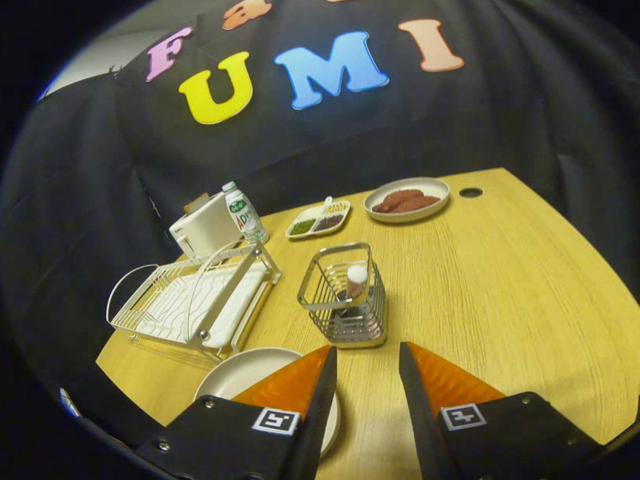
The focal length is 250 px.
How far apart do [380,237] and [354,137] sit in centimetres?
48.2

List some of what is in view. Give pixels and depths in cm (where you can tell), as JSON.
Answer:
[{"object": "wooden worktop", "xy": [523, 309], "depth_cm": 21.0}, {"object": "wire basket", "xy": [343, 297]}, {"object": "toaster", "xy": [204, 228], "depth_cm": 61.5}, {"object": "dish rack", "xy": [193, 305], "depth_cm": 48.1}, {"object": "plate", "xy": [244, 375], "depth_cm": 27.6}, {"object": "bottle", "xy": [244, 211], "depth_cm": 62.2}]

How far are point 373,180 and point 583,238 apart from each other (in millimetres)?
683

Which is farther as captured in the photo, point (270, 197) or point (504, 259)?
point (270, 197)

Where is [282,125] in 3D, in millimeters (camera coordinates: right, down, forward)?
(-146, -451, 798)

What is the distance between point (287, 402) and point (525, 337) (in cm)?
24.8

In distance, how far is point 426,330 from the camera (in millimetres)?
256

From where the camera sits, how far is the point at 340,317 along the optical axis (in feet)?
0.91

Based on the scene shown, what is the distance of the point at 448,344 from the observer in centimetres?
22.6

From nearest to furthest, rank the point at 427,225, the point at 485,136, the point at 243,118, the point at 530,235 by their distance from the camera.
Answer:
1. the point at 530,235
2. the point at 427,225
3. the point at 485,136
4. the point at 243,118

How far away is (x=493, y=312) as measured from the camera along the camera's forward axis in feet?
0.75

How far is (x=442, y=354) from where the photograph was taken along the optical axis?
8.63 inches

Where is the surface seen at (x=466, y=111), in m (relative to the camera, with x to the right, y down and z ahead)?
(0.448, -0.498, 0.626)

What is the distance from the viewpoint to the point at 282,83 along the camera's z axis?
0.71 meters

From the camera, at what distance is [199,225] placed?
0.60 m

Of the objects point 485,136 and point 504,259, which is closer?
point 504,259

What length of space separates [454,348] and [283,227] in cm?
59.7

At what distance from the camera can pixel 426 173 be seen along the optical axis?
0.78 meters
